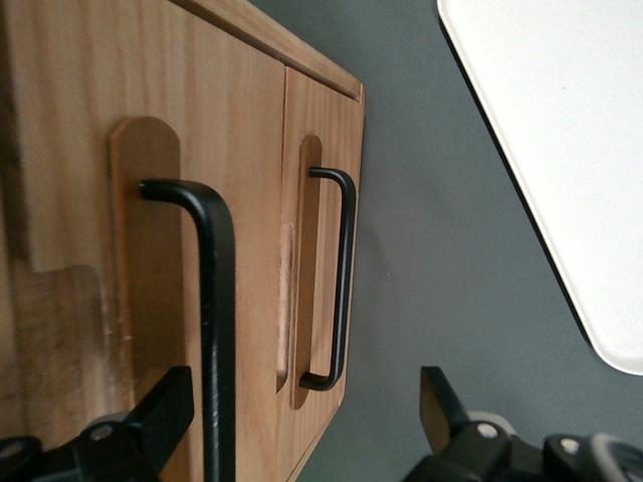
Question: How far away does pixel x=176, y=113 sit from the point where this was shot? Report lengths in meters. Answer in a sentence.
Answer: The camera is separated from pixel x=176, y=113 by 0.147 meters.

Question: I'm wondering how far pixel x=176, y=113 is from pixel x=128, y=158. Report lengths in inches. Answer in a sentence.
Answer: The 3D distance between pixel x=128, y=158 and pixel x=176, y=113 comes to 1.2 inches.

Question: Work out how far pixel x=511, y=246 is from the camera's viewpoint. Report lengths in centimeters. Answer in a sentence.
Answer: Along the camera's viewing axis, pixel x=511, y=246 is 35.6 centimeters out.

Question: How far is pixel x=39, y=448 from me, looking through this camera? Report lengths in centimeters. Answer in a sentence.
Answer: From the viewpoint of this photo, pixel x=39, y=448 is 9.3 centimeters away.

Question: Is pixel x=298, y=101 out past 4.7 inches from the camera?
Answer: Yes.

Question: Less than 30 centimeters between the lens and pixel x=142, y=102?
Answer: Yes.

